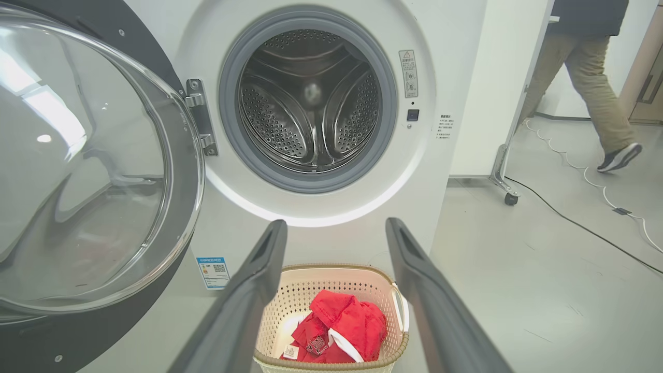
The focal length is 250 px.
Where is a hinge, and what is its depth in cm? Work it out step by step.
Location: (197, 101)
Edges: (190, 79), (208, 155)
Size in the image = sqrt((208 - 190)^2 + (155 - 79)^2) = 78 px
Actual size ≈ 12.8 cm
Depth = focal length * actual size / size in the image = 250 * 12.8 / 78 = 41.0 cm
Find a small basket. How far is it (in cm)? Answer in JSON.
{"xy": [362, 281], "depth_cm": 54.4}
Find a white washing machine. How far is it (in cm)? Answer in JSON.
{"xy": [334, 76], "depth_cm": 48.1}
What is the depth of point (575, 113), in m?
2.271
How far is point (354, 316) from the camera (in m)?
0.452
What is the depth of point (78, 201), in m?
0.241
